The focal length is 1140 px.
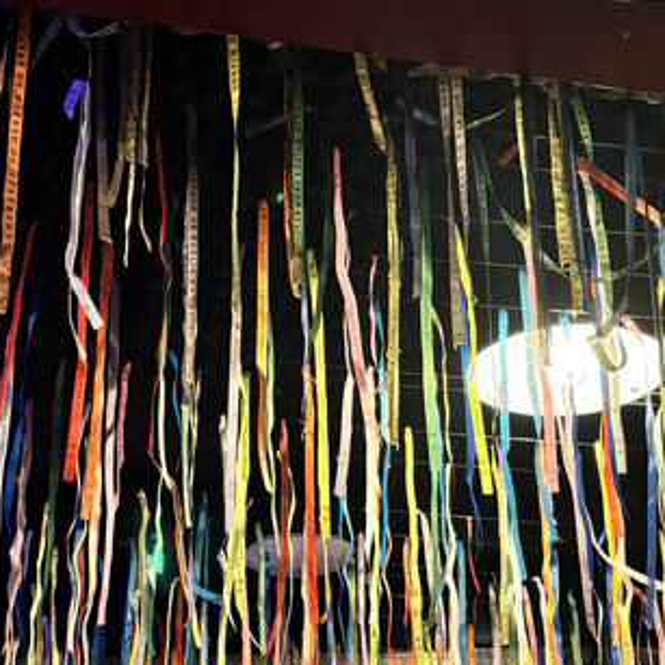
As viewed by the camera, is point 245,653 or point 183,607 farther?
point 183,607

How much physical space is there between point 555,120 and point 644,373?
1.05 meters

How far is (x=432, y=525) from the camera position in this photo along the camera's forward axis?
3.40 metres

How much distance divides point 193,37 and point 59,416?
4.56 ft

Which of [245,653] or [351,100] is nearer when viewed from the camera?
[351,100]

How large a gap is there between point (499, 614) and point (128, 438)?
1205 mm

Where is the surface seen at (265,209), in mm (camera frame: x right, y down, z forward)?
(-125, -227, 2167)

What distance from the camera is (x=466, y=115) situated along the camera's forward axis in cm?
210

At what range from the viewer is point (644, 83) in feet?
3.99

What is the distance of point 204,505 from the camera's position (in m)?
3.69

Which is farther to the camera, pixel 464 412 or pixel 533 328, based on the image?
pixel 464 412

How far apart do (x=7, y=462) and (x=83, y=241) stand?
864 mm

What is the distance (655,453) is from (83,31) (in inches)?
56.3

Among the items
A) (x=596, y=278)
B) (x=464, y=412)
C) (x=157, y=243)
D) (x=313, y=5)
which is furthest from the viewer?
(x=464, y=412)

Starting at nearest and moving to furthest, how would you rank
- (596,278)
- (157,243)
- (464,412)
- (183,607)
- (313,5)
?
(313,5), (596,278), (157,243), (464,412), (183,607)

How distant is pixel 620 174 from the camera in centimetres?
225

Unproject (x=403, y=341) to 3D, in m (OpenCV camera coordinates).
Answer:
(0.18, 0.02, 2.80)

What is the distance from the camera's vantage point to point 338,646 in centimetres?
439

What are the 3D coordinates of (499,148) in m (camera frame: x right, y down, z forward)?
(0.32, -0.34, 2.19)

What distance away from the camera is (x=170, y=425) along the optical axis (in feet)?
10.9

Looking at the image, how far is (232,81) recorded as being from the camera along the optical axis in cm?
153

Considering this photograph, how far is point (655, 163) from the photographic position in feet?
7.45

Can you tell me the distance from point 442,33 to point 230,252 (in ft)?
4.82
